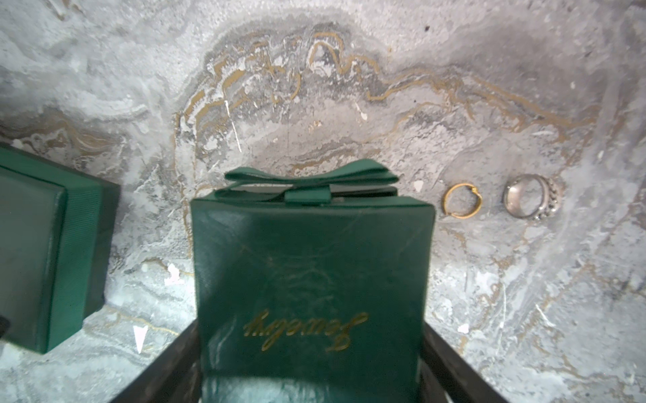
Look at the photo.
sensor-to-green lift-off lid box at (x=57, y=203) distance = 4.1 in.
the green lift-off lid box at (x=57, y=203) alignment move from the gripper's centerline = Left by 4.6 in; up by 1.6 in.
